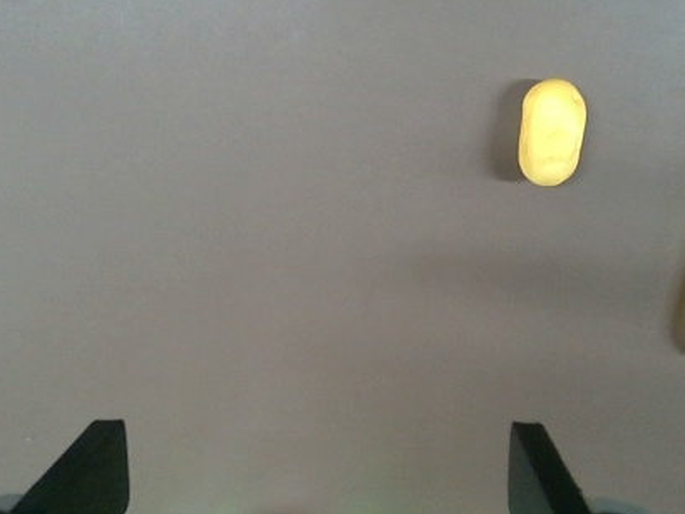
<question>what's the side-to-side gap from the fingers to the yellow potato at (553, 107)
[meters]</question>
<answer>0.170 meters right</answer>
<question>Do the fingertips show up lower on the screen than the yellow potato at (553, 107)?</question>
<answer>yes</answer>
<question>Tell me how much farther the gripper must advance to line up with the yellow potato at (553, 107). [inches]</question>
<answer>15.2 inches</answer>
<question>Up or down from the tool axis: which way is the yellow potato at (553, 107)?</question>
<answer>up</answer>
